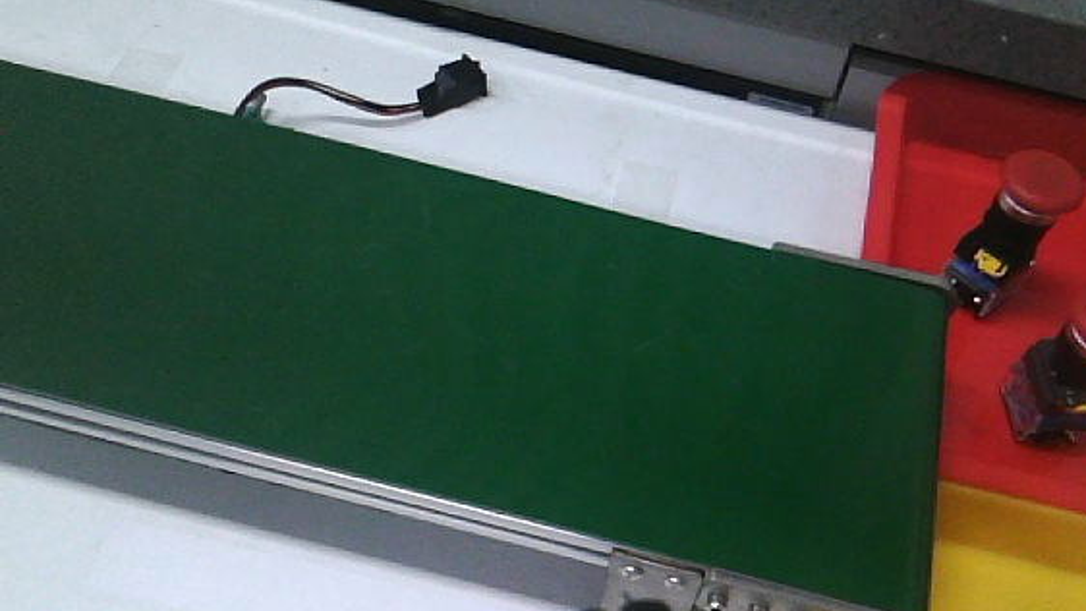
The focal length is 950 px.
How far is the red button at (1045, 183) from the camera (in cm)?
40.1
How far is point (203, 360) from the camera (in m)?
0.350
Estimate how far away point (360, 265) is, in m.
0.379
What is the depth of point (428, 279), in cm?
37.9
